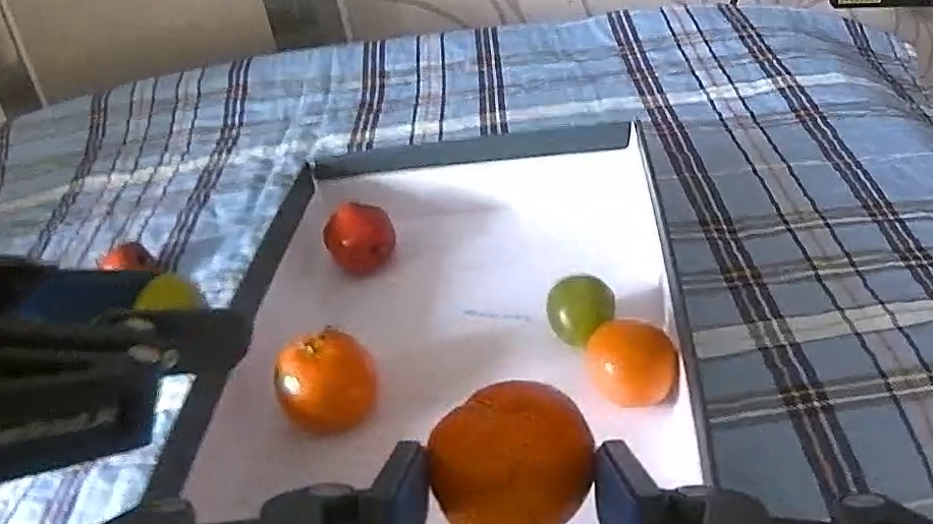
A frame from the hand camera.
If a sonar at the camera pinged, whose echo would come back last, the orange at [511, 459] or the small green fruit at [577, 308]? Answer: The small green fruit.
If the orange at [511, 459] rolls and bumps the red fruit at [361, 239], does the red fruit at [361, 239] get pushed right or left as the camera sees it? Answer: Left.
After rotating the image 180 degrees, would the red fruit at [361, 239] be shown lower than the orange at [511, 459]? Answer: Yes.
If the photo were read like a map with north at the top, which of the orange at [511, 459] or the small green fruit at [577, 308] would be further north? Answer: The small green fruit.
